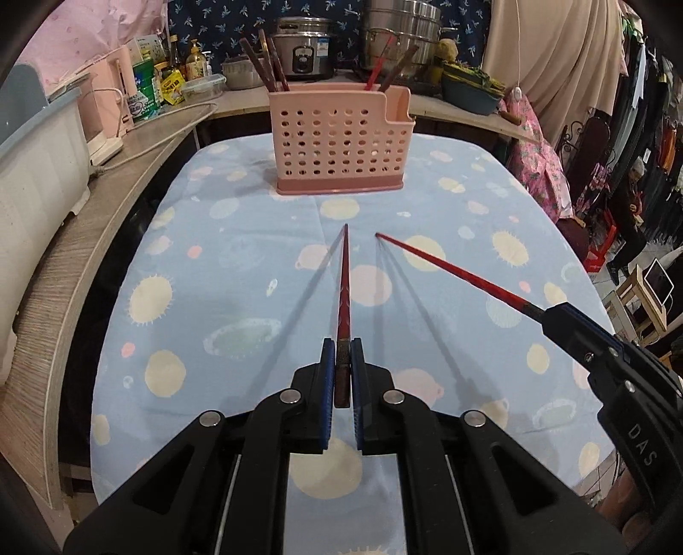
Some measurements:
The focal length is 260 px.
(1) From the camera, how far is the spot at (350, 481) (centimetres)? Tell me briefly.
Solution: The camera depth at the spot at (350, 481) is 15.2 cm.
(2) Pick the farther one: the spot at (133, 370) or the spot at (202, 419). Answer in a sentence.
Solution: Between the spot at (202, 419) and the spot at (133, 370), the one that lies farther from the camera is the spot at (133, 370).
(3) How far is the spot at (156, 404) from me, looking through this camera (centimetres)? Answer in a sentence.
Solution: The photo places the spot at (156, 404) at a depth of 17.0 cm.
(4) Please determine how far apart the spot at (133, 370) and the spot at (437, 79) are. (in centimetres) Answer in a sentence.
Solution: The Euclidean distance from the spot at (133, 370) to the spot at (437, 79) measures 116.4 cm.
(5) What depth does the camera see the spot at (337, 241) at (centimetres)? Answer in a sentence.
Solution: Along the camera's viewing axis, the spot at (337, 241) is 29.6 cm out.
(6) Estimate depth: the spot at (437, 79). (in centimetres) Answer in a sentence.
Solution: The camera sees the spot at (437, 79) at a depth of 74.6 cm.
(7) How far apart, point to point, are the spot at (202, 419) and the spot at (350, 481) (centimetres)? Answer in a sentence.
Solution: The direct distance between the spot at (202, 419) and the spot at (350, 481) works out to 14.8 cm.
